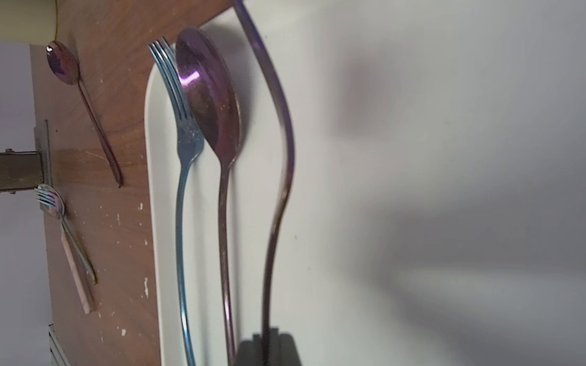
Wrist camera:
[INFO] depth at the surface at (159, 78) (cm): 17.6
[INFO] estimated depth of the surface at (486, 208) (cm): 8.8
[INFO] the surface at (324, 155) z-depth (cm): 11.7
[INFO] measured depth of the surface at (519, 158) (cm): 8.2
